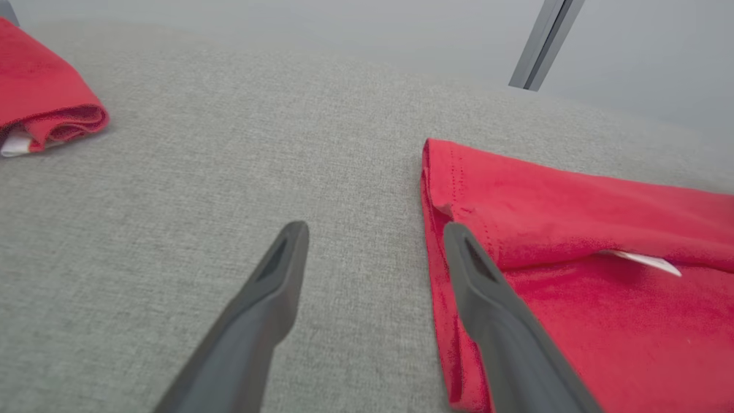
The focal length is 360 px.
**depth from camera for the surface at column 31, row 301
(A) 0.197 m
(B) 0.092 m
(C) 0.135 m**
(C)

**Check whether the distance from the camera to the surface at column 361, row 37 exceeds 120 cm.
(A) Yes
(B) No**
(B)

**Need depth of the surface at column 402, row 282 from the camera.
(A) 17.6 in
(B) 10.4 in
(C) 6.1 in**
(C)

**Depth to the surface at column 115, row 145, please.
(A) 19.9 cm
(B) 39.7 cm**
(A)

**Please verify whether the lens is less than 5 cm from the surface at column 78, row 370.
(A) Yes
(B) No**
(B)

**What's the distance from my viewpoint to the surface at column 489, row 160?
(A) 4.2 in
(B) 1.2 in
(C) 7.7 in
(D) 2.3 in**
(C)

